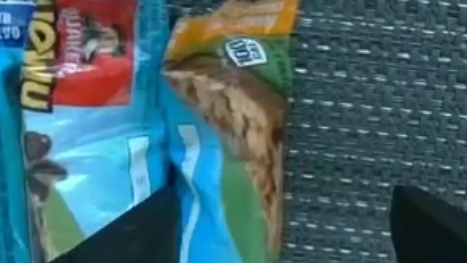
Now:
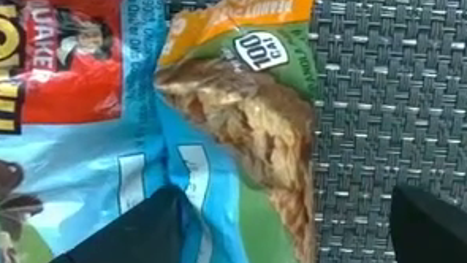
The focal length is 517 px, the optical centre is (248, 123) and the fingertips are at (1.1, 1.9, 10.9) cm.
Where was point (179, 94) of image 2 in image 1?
[179, 79]
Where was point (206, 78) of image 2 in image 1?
[200, 69]
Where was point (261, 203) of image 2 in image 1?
[238, 172]
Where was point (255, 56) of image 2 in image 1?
[240, 56]
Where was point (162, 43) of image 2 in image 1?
[165, 45]
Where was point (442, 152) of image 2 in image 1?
[391, 144]
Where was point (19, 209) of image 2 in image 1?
[48, 175]
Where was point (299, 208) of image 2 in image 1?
[268, 178]
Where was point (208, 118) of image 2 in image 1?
[200, 100]
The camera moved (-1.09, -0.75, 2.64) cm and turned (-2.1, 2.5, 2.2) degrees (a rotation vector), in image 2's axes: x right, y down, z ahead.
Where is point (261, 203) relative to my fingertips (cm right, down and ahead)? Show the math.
Match in image 1: (238, 172)
Lens distortion: small
With the camera's turn undone = (238, 172) rotated by (2.1, -2.5, -2.2) degrees = (217, 154)
Shift in y = 154 - 203 = -49 px
Pixels from centre = 154 - 123 = 31 px
Depth = (focal length · move down - pixels from centre · move ahead) / shift = (517 · (-0.75) - 31 · 2.64) / (-49) = (-387.75 - 81.84) / (-49) = -469.59 / (-49) = 9.6 cm
Right of the camera = (x - centre x) · depth / focal length = (261 - 248) · 9.6 / 517 = 0.2 cm
Down from the camera = (y - centre y) · depth / focal length = (203 - 123) · 9.6 / 517 = 1.5 cm
From the fingertips = (right, down, depth) - fingertips = (0.2, 1.5, 9.6) - (1.1, 1.9, 10.9) = (-0.9, -0.4, -1.3) cm
Between the fingers? yes
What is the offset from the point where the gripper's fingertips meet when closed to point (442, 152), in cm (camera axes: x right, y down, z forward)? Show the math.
Match in image 1: (391, 144)
Lens distortion: small
With the camera's turn undone = (391, 144) rotated by (2.1, -2.5, -2.2) degrees = (367, 120)
Shift in x = 367 - 442 = -75 px
Pixels from centre = 367 - 248 = 119 px
Depth = (focal length · move right - pixels from centre · move ahead) / shift = (517 · (-1.09) - 119 · 2.64) / (-75) = (-563.53 - 314.16) / (-75) = -877.69 / (-75) = 11.7 cm
Right of the camera = (x - centre x) · depth / focal length = (442 - 248) · 11.7 / 517 = 4.4 cm
Down from the camera = (y - centre y) · depth / focal length = (152 - 123) · 11.7 / 517 = 0.7 cm
From the fingertips = (right, down, depth) - fingertips = (4.4, 0.7, 11.7) - (1.1, 1.9, 10.9) = (3.3, -1.2, 0.8) cm
Between the fingers? maybe
